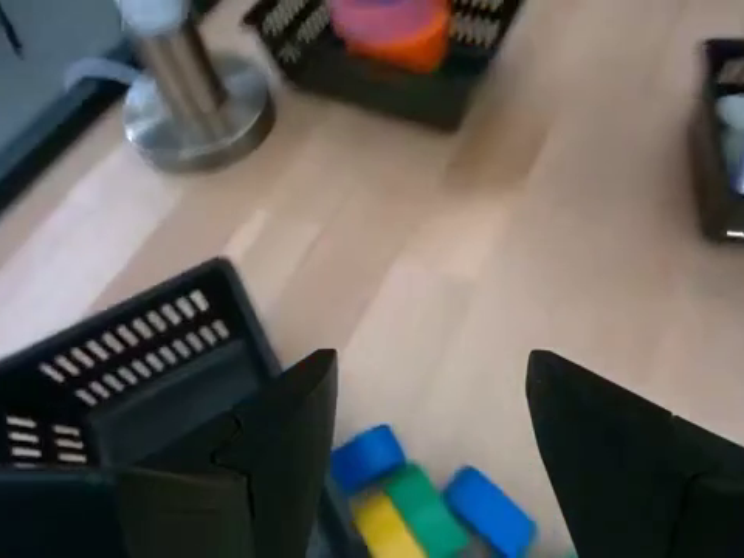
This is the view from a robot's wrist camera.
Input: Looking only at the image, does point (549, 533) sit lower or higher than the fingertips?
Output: lower
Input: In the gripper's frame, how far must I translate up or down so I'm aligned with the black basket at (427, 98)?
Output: 5.8 cm up
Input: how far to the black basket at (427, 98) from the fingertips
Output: 23.2 cm
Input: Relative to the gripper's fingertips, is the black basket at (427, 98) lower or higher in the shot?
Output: higher
